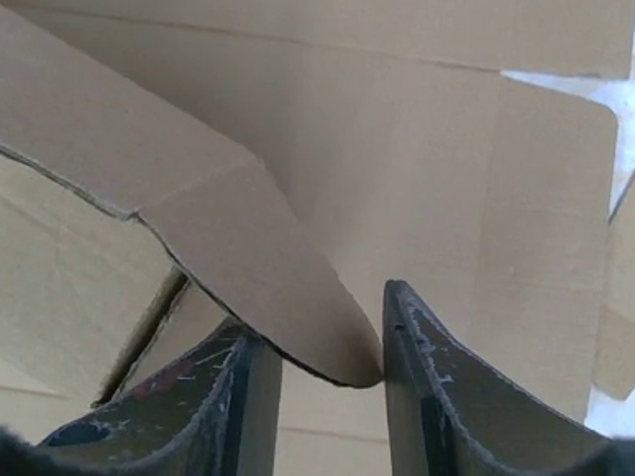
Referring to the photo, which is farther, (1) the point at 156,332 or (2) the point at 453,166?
(2) the point at 453,166

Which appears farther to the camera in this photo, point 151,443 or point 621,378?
point 621,378

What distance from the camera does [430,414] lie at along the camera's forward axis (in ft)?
0.282

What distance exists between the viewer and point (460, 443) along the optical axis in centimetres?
7.1

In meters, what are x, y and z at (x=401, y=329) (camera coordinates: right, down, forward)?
(0.015, 0.015, 0.123)

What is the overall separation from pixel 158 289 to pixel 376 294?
198mm

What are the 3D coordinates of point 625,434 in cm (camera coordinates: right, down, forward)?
(14.5, 9.2, 33.0)

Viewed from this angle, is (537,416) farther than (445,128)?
No

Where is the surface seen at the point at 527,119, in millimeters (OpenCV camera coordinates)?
(102, -58, 336)

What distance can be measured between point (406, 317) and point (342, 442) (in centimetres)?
22.7

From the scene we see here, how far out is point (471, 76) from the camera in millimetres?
338

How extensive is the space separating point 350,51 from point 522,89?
0.281 ft

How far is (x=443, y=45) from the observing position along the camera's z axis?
0.339 metres

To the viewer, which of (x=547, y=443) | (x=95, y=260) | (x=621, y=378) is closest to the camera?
(x=547, y=443)

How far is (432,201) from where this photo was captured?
1.106ft

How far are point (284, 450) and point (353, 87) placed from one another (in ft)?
0.570

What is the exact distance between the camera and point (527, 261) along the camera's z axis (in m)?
0.333

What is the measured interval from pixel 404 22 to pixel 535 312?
15.3 centimetres

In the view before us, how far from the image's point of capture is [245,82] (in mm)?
343

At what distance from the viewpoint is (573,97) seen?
0.334 metres

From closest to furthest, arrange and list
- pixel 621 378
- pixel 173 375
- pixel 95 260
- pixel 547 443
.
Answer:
pixel 547 443, pixel 173 375, pixel 95 260, pixel 621 378

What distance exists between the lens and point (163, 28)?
345mm

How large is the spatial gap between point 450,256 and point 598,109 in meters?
0.101
